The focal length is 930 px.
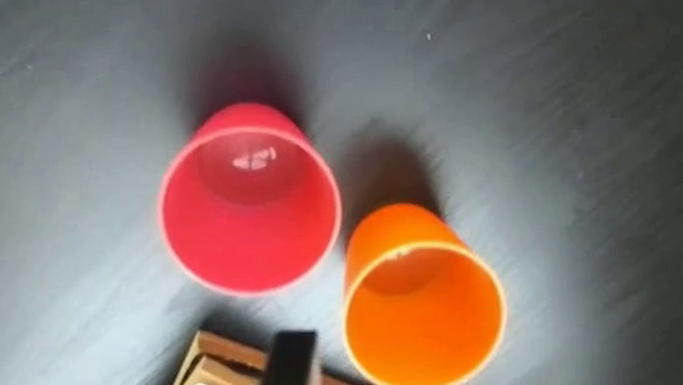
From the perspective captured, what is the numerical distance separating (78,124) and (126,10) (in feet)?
0.199

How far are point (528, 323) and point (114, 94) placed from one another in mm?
254

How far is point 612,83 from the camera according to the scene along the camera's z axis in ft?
1.595

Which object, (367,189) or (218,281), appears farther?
(367,189)

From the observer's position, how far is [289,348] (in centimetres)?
14.4

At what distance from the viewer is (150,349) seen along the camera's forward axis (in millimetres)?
509

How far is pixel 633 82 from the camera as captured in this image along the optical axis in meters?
0.486

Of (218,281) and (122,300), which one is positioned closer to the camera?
(218,281)

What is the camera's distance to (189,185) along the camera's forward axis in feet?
1.548

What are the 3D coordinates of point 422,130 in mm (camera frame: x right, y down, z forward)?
(42, -32, 485)

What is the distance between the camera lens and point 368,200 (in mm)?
494

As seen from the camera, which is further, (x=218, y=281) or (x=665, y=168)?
(x=665, y=168)

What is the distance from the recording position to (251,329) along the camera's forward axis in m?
0.511

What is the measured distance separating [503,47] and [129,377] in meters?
0.267

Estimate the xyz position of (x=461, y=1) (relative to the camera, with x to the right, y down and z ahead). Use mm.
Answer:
(60, -93, 467)

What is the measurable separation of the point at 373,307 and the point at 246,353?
7.7cm

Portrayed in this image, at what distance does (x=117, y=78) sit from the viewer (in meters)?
0.465

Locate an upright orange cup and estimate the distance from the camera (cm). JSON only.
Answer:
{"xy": [424, 316], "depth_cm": 47.2}

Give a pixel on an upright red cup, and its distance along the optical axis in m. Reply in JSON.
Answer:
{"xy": [247, 213], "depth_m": 0.478}
